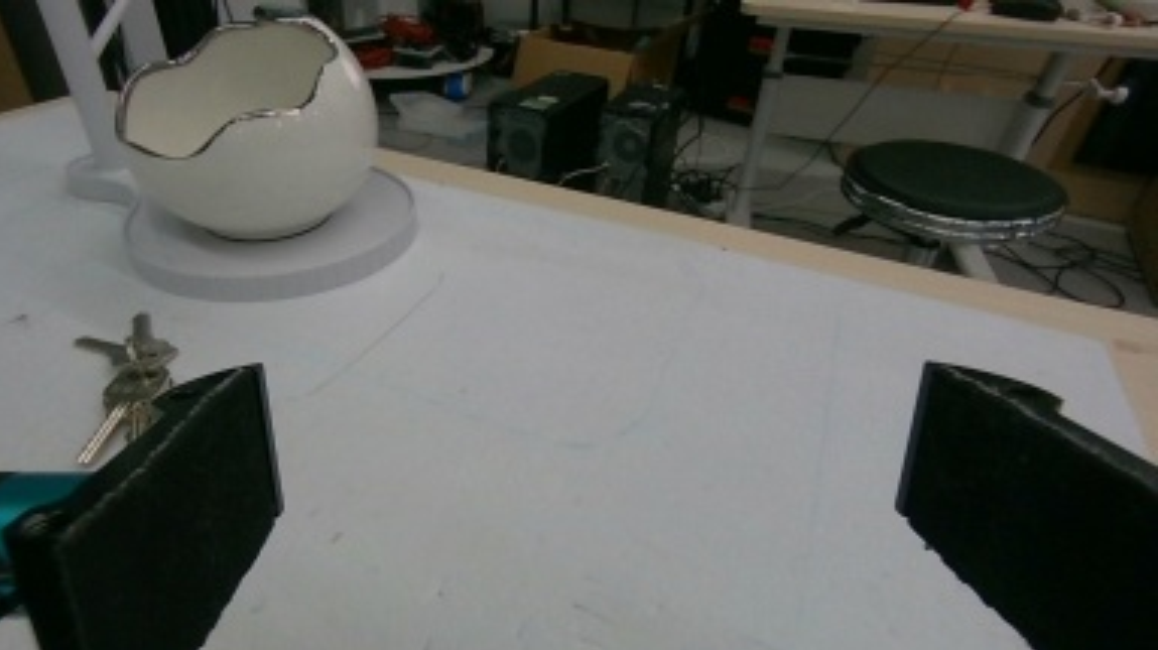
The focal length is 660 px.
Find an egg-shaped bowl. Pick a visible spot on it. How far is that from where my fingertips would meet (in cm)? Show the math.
Where the fingertips would meet: pixel (568, 400), depth: about 11.2 cm
Egg-shaped bowl: pixel (246, 122), depth: about 30.2 cm
Forward = object depth - fingertip depth = 30.2 - 11.2 = 19.0 cm
Right of the fingertips: about -13.3 cm
Down from the fingertips: about -11.7 cm
Straight-line distance = sqrt(forward^2 + right^2 + down^2) = sqrt(19.0^2 + (-13.3)^2 + (-11.7)^2) = 26.0 cm
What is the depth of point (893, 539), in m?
0.233
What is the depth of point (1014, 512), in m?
0.075
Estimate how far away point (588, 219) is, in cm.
43.2
